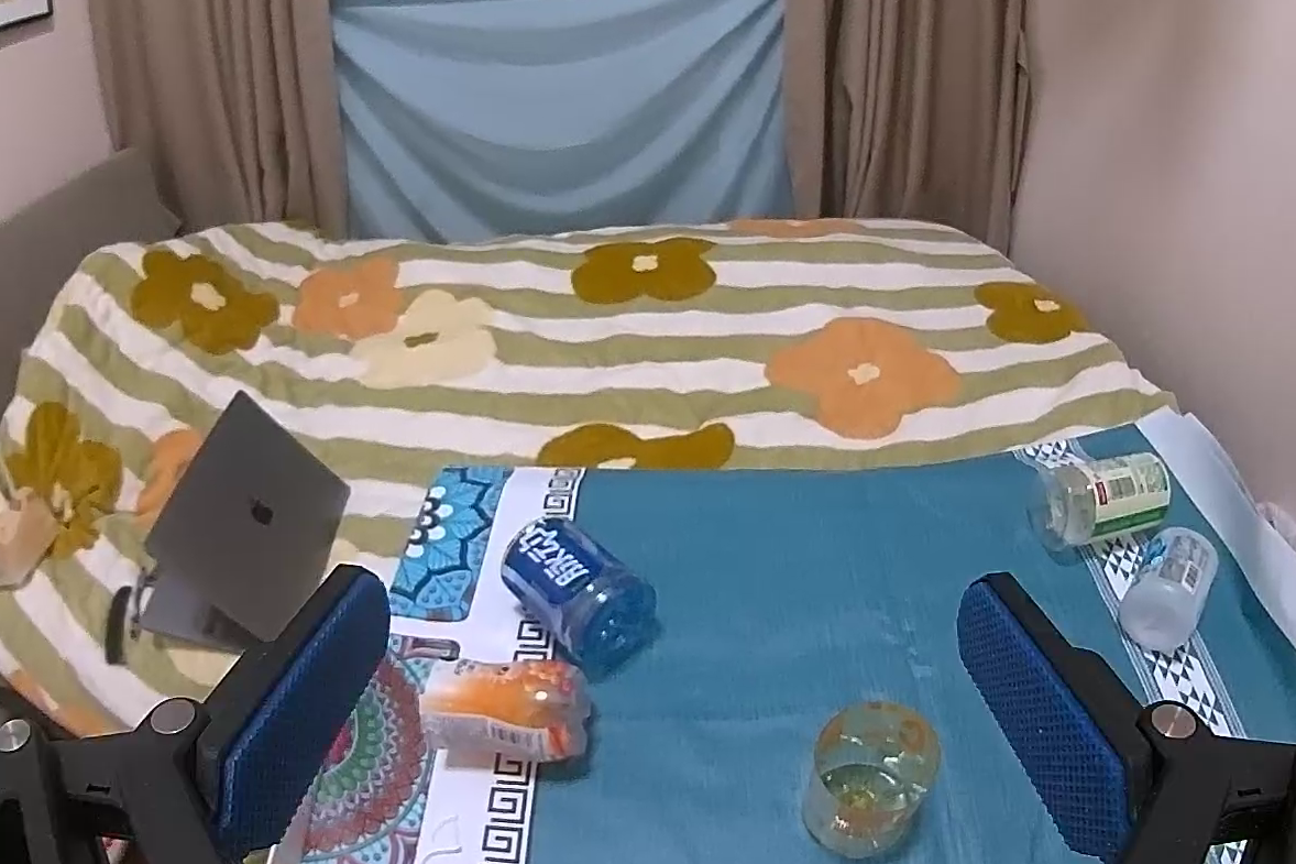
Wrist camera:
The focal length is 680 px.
### Which lies at a shorter distance from the camera: the flowered bed at x=574, y=356 or the blue tablecloth at x=772, y=587? Tell me briefly.
The blue tablecloth, by the look of it.

### What's the depth to the green-labelled bottle at x=1108, y=499? Tell me briefly.
Looks like 40.9 cm.

### Check the length of the blue bottle at x=580, y=598. Answer in a sentence.
My estimate is 10.4 cm.

### Give the depth of the laptop at x=239, y=532 relative to the camera. Answer in a sentence.
I'd estimate 60.1 cm.

### Next: the orange bottle at x=508, y=708 or the blue bottle at x=580, y=598, which is closer to the camera? Answer in a sentence.
I'd say the orange bottle.

